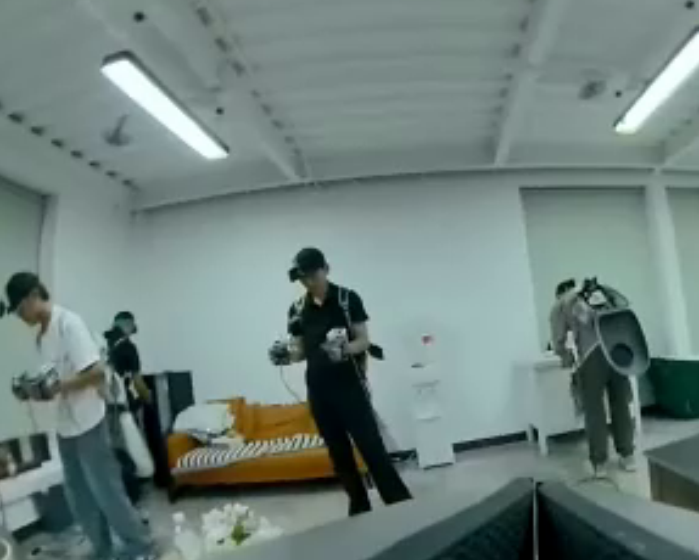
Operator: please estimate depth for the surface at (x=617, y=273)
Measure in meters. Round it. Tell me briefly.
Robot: About 3.0 m from the camera.
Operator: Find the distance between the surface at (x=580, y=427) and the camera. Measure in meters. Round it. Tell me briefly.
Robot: About 2.5 m.
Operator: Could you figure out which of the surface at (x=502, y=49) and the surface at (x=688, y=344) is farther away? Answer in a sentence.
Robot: The surface at (x=688, y=344) is the farther one.
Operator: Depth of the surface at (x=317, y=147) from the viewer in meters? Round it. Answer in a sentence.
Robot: I'd estimate 3.5 m.
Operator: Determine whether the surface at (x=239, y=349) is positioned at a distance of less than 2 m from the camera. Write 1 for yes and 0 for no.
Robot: 0
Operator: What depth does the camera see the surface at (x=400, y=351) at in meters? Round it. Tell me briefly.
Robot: Around 3.3 m.
